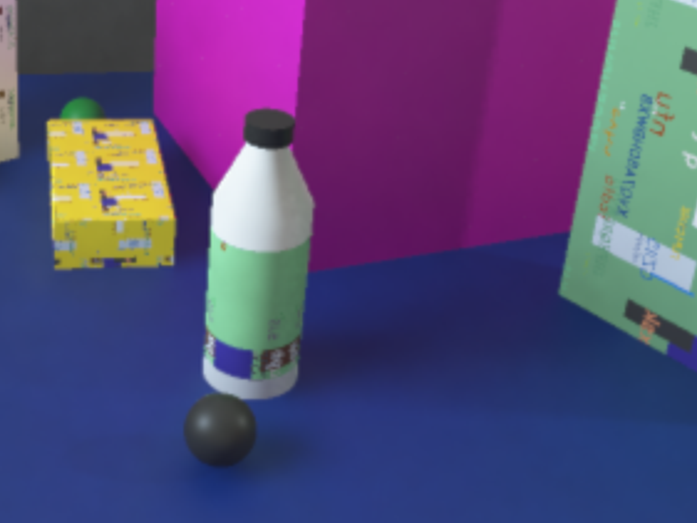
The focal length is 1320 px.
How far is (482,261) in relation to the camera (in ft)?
3.334

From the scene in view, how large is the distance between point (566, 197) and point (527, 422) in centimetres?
26.3

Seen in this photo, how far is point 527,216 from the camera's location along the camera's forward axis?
1045mm

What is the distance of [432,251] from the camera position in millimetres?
1020

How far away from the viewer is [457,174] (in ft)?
3.255

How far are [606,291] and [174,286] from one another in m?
0.306

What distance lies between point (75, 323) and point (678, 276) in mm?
406

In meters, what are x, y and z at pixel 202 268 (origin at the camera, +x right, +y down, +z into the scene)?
(-0.107, 0.006, 0.965)

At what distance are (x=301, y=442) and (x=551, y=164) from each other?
344mm

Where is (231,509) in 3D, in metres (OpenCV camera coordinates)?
(-0.066, 0.139, 0.747)

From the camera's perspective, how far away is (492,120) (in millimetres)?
980

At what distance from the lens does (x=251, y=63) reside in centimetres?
96.0

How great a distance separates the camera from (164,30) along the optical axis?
1.131m

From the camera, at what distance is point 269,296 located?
2.619 feet
